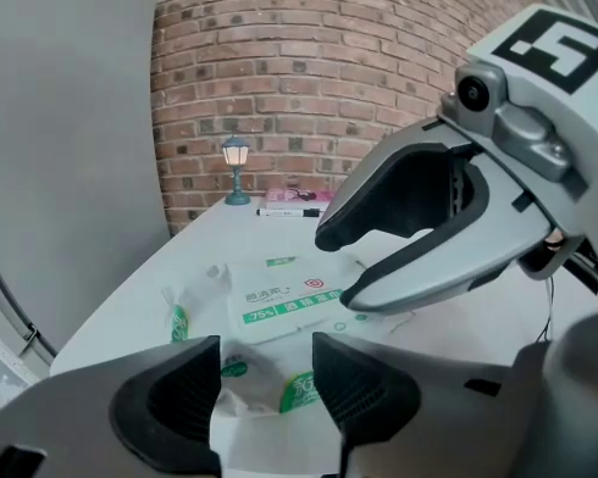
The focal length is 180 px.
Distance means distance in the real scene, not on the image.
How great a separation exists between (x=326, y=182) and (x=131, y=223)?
0.585 m

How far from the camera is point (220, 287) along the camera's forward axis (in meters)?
0.134

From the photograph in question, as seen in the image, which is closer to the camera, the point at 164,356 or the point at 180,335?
the point at 164,356

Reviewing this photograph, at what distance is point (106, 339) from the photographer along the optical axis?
9.9 centimetres

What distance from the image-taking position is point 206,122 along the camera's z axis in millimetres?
474

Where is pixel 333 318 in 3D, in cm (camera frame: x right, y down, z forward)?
(2.4, 5.3, 11.7)

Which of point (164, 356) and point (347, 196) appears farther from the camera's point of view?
point (347, 196)

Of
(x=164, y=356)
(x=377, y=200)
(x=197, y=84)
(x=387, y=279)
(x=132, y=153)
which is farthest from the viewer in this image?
(x=197, y=84)

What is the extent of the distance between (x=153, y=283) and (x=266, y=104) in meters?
0.554

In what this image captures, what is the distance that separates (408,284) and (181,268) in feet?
0.812

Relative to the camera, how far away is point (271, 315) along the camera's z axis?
0.114m

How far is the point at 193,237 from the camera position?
29.7 centimetres

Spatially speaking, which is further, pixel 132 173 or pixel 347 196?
pixel 132 173

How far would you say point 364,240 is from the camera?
34.6 centimetres

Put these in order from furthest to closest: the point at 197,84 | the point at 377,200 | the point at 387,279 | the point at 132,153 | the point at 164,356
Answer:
1. the point at 197,84
2. the point at 132,153
3. the point at 377,200
4. the point at 387,279
5. the point at 164,356

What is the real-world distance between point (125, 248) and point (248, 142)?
1.508 feet

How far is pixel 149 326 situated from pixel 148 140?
0.530m

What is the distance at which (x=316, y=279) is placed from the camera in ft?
0.508

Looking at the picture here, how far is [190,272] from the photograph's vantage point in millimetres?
210

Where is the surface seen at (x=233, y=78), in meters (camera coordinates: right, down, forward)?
(-0.174, -0.484, 0.430)

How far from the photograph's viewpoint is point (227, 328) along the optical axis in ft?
0.369

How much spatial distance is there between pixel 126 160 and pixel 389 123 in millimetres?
765

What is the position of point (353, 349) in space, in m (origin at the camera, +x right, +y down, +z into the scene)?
(0.026, 0.049, 0.074)
